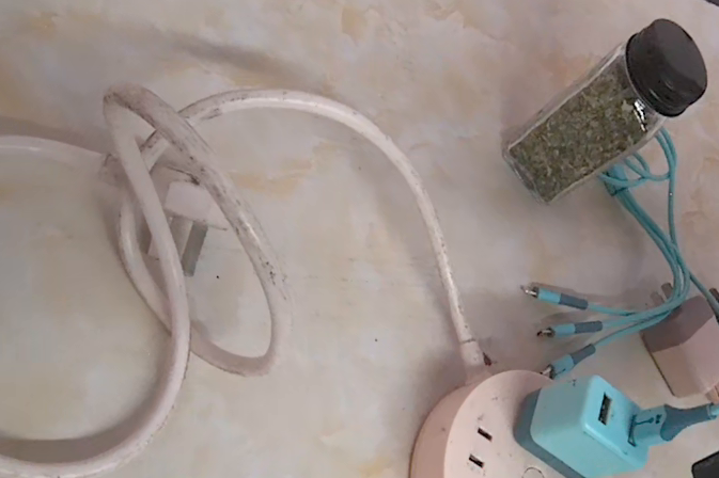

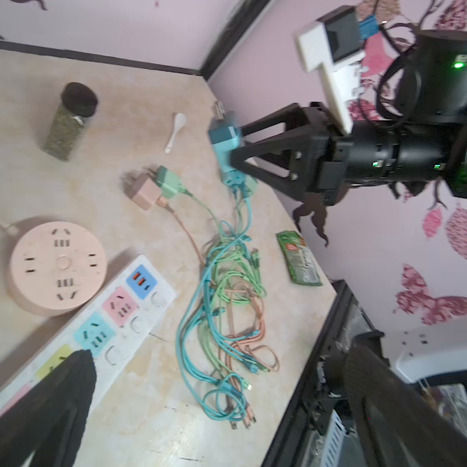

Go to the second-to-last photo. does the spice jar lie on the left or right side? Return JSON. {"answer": "right"}
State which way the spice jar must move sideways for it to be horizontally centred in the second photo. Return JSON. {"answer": "right"}
